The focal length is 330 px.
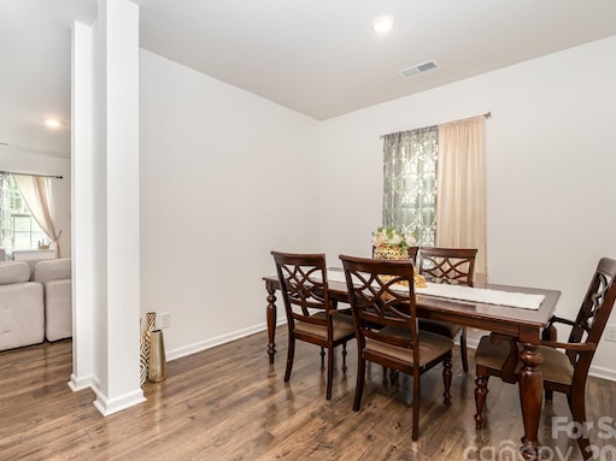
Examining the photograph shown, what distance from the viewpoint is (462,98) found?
3.35m

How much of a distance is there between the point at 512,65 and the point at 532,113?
0.49m

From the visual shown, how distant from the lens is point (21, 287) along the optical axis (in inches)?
118

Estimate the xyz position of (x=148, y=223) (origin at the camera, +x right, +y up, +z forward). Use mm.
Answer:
(-1347, 60, 2683)

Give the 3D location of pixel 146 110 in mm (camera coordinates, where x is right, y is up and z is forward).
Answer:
(-1354, 1004, 2668)

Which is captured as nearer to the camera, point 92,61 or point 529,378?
point 529,378

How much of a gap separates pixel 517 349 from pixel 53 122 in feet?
19.4

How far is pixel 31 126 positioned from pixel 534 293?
6.41 metres

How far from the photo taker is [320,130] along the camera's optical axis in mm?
4522

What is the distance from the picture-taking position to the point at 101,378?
6.79 ft

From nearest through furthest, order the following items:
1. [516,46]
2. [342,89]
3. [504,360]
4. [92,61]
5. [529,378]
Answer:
[529,378]
[504,360]
[92,61]
[516,46]
[342,89]

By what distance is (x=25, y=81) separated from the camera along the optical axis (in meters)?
3.20

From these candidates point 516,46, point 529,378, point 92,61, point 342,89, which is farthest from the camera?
point 342,89

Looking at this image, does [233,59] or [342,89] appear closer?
[233,59]

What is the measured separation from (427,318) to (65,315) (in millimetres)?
3469

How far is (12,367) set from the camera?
256 centimetres

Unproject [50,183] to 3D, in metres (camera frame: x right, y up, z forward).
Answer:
(-5.32, 0.97, 6.45)

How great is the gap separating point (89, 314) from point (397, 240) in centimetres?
227

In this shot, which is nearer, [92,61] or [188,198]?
[92,61]

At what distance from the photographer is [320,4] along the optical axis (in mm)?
2179

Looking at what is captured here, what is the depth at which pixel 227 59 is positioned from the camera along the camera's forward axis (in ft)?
9.35

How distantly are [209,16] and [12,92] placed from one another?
283cm

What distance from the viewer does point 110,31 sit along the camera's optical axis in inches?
78.4
